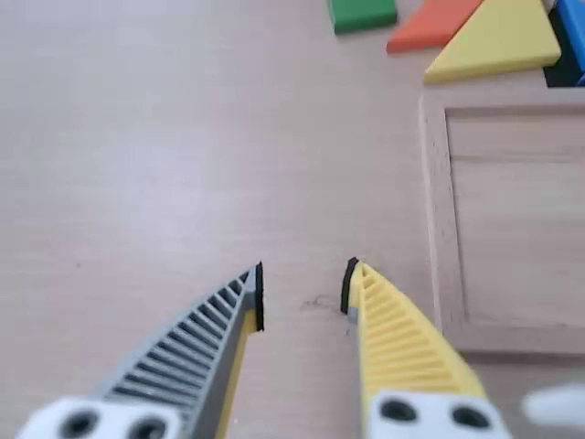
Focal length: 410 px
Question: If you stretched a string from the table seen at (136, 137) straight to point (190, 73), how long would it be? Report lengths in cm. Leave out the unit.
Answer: 4.7

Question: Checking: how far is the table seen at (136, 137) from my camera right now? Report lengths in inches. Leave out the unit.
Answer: 8.5

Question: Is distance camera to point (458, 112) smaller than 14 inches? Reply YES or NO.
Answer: YES

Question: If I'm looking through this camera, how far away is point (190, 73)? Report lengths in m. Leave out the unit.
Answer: 0.228

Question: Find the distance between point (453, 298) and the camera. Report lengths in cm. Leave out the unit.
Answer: 17.2

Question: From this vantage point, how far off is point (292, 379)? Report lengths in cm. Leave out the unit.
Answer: 16.8

